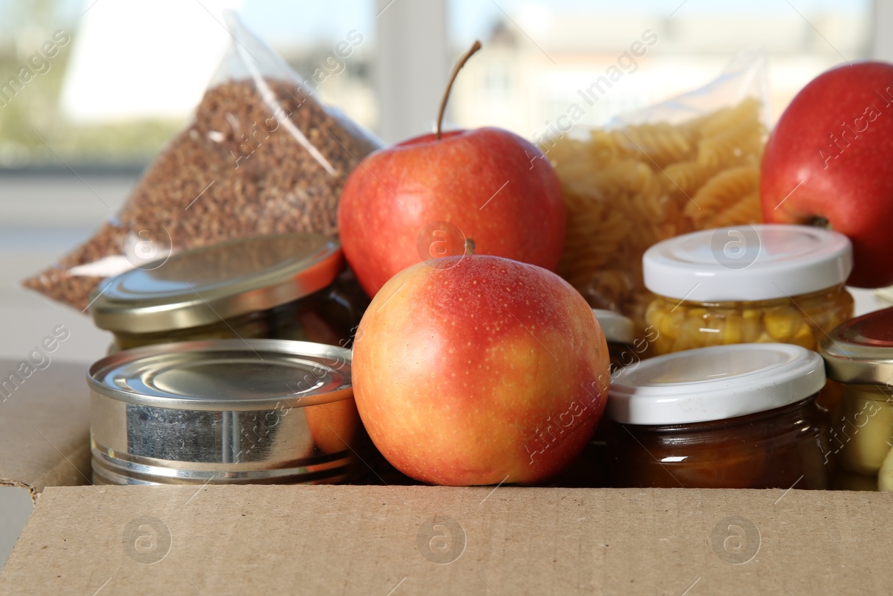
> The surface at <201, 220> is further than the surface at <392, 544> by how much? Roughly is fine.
~18 cm
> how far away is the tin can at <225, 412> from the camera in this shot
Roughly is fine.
~41 cm
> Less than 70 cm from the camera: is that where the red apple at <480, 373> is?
yes
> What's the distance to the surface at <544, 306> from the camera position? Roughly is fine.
~41 cm
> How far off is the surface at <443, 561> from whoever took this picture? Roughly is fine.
~37 cm
